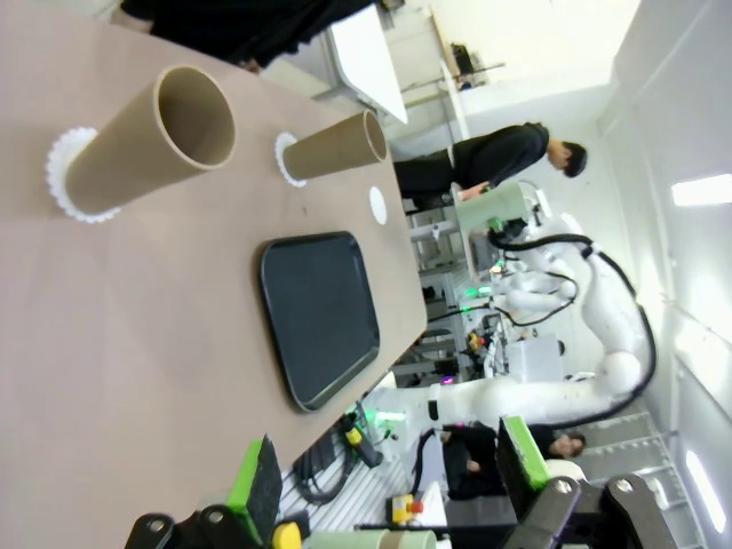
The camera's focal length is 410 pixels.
the surface at x=215, y=472 vs the surface at x=21, y=166 closest: surface at x=21, y=166
line length the surface at x=150, y=65 to the surface at x=665, y=339 (cm): 451.3
lens-to-surface at x=150, y=65 distance (cm): 41.1
further back: the surface at x=665, y=339 or the surface at x=536, y=349: surface at x=665, y=339
distant one of the surface at x=360, y=328, the surface at x=677, y=187: surface at x=677, y=187
true distance the surface at x=21, y=166 to the surface at x=360, y=328 (cm): 65.7
the surface at x=677, y=187 ↔ the surface at x=215, y=472 distance (cm): 380.0
